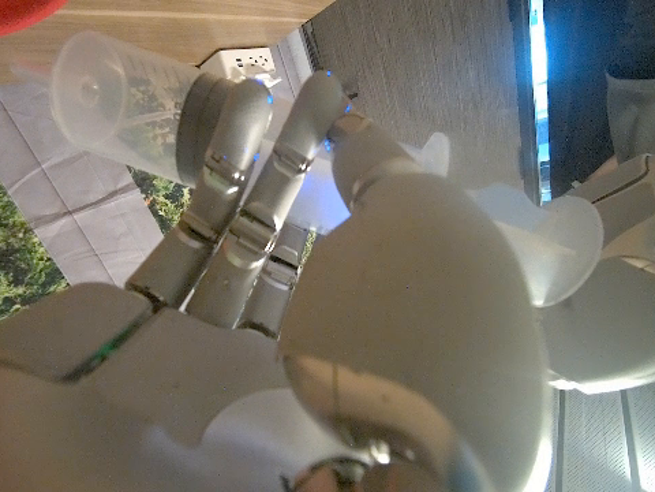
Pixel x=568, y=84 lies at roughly 1.48 meters from the camera.
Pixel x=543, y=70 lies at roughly 1.50 meters from the camera.
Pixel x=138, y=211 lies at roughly 0.47 meters from the camera.
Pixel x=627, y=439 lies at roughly 1.24 meters from the camera.
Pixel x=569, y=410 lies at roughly 1.41 meters from the camera.
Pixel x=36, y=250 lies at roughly 0.37 meters from the camera.
